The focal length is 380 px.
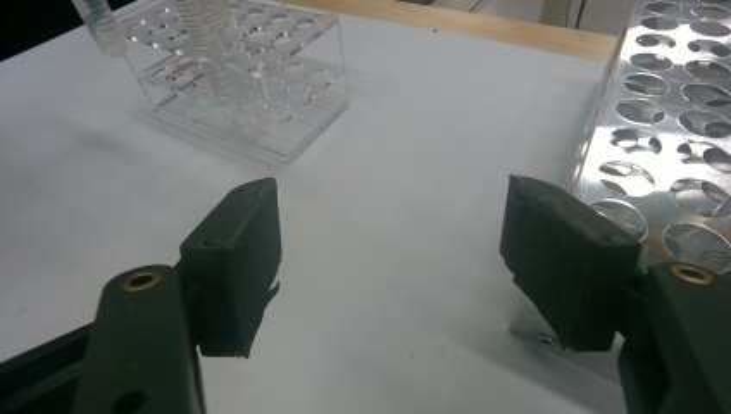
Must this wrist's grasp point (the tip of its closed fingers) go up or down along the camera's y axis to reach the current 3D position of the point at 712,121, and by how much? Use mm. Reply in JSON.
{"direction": "up", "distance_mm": 43}

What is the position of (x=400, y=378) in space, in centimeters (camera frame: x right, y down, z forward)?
(1.6, 7.8, 16.9)

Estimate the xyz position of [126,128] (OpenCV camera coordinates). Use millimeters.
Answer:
(-199, -65, 311)

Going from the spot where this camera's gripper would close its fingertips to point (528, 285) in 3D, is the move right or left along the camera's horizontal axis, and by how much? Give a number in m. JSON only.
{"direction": "right", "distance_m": 0.030}

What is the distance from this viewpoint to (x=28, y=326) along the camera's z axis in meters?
0.197

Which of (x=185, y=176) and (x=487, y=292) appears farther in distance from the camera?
(x=185, y=176)

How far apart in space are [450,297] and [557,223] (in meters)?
0.122

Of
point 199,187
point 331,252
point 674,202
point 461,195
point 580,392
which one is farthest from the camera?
point 199,187

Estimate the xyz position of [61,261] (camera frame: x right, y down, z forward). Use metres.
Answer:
(-0.183, 0.033, 0.224)

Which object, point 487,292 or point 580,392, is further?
point 487,292

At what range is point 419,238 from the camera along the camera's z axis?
0.716ft

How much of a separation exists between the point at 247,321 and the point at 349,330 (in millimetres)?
116

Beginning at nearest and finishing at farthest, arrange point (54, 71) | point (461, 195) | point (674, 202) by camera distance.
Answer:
point (674, 202) < point (461, 195) < point (54, 71)

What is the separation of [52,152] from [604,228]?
0.372m

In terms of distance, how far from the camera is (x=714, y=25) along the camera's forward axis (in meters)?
0.209

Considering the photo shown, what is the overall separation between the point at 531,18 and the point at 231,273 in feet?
5.503

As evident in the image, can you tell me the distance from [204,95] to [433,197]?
0.626 ft

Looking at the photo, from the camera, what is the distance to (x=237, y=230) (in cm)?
7.5

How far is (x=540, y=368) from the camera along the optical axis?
16.8cm

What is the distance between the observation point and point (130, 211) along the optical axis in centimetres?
24.8

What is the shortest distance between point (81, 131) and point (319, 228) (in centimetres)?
23.8

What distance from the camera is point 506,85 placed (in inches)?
12.29

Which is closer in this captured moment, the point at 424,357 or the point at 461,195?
the point at 424,357

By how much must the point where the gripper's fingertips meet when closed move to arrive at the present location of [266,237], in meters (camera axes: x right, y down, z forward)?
(-0.032, 0.001, -0.023)

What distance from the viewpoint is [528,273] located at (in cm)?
8.9

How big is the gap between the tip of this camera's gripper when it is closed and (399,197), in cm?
12.9

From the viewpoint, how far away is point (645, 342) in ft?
0.210
